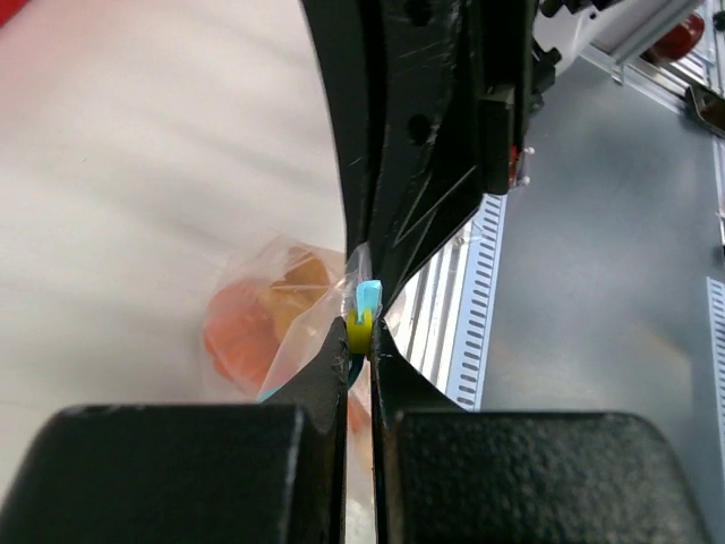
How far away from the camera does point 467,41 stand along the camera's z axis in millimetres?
134

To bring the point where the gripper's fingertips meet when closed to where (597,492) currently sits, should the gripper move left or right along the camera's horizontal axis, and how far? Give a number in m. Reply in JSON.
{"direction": "right", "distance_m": 0.018}

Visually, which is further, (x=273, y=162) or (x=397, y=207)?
(x=273, y=162)

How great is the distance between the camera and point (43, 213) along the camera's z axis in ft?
1.109

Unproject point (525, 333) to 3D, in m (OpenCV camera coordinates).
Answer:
(0.168, 0.062, 0.469)

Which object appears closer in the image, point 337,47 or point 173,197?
point 337,47

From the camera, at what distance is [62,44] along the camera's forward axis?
383 mm

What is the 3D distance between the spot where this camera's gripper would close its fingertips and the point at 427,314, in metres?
0.291

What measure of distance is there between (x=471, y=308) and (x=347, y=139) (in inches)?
12.94

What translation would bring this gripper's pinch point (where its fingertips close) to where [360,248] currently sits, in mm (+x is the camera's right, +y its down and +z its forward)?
(0, -28, 14)

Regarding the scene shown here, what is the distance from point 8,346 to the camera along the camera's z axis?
1.001ft

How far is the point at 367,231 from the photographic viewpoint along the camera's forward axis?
0.165 meters

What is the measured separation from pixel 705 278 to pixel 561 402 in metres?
0.333

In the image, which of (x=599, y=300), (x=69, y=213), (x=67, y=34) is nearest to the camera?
(x=69, y=213)

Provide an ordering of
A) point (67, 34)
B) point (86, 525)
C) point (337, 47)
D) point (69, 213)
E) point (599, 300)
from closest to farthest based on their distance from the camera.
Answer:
point (86, 525) → point (337, 47) → point (69, 213) → point (67, 34) → point (599, 300)

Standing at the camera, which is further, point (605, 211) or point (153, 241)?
point (605, 211)

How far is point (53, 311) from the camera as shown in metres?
0.321

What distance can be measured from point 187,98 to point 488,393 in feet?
1.320

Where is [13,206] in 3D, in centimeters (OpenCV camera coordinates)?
(-26.8, -5.2, 33.2)

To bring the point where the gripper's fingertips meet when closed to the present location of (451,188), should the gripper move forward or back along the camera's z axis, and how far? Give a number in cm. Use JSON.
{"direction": "forward", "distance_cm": 2.2}

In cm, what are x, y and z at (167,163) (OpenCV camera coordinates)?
(-17.5, -9.8, 38.5)

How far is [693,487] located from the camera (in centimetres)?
49.3

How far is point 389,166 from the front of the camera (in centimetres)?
15.1

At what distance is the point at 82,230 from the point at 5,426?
5.77 inches

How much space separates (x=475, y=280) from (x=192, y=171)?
29.6 cm

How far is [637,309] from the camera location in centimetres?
54.2

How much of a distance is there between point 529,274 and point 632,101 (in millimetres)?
395
